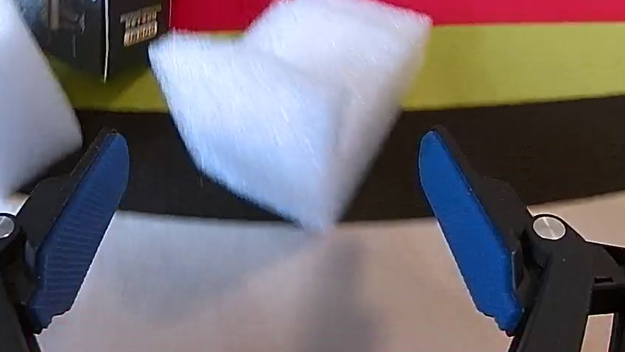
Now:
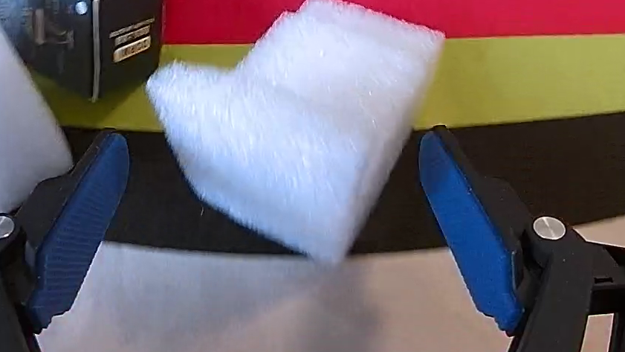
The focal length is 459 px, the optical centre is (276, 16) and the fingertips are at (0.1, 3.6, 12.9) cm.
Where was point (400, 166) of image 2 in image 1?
[391, 143]
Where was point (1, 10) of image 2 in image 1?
out of view
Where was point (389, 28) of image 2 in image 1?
[378, 12]
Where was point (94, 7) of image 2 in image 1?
out of view
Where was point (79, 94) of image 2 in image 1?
[91, 75]
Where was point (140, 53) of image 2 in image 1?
[148, 38]
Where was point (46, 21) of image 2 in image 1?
[61, 8]
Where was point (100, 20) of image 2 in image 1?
[111, 5]
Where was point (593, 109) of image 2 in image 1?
[585, 93]
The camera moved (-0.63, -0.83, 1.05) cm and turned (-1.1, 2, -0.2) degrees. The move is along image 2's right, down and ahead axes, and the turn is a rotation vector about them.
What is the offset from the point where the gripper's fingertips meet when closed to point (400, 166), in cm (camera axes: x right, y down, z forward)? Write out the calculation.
Same point in image 1: (391, 143)
Lens distortion: too large to triangulate
Estimated depth ≈ 14.1 cm
Right of the camera ≈ 4.1 cm
Down from the camera ≈ 4.9 cm
Offset = (right, down, depth) − fingertips = (4.1, 4.9, 14.1) − (0.1, 3.6, 12.9) = (4.0, 1.3, 1.2) cm
Between the fingers? maybe
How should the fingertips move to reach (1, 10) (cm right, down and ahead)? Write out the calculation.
Same point in image 1: out of view, so can't triangulate
Estimated depth ≈ 15.4 cm
Right of the camera ≈ -10.6 cm
Down from the camera ≈ -0.2 cm
Offset = (right, down, depth) − fingertips = (-10.6, -0.2, 15.4) − (0.1, 3.6, 12.9) = (-10.7, -3.8, 2.5) cm
Between the fingers? no
